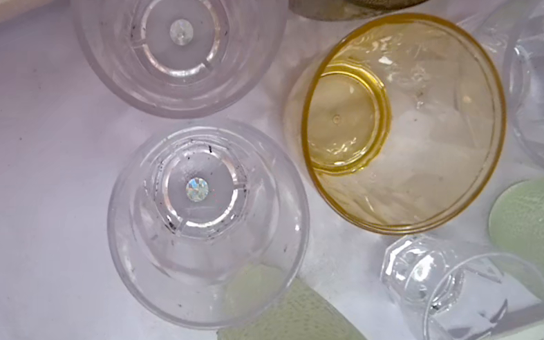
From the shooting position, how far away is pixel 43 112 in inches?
9.87

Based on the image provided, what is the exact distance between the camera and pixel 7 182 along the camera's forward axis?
251 mm

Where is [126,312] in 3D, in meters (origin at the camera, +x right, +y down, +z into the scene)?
(-0.091, 0.082, 0.275)

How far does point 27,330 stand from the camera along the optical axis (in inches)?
10.39

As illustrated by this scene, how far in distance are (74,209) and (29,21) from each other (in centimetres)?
10.4

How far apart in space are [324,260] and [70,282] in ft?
0.513

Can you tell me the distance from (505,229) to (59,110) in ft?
0.869

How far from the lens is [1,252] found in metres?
0.255

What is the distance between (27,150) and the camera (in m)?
0.251

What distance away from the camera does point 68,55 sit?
250 millimetres

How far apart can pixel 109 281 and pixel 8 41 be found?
0.144 m

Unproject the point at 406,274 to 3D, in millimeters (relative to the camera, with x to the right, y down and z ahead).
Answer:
(78, 59, 298)

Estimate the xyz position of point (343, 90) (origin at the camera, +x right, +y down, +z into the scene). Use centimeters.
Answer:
(3.9, -4.3, 28.0)

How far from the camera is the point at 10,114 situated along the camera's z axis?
24.7 cm

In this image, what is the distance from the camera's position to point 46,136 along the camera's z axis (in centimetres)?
25.3

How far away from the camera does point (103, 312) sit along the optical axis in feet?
0.894
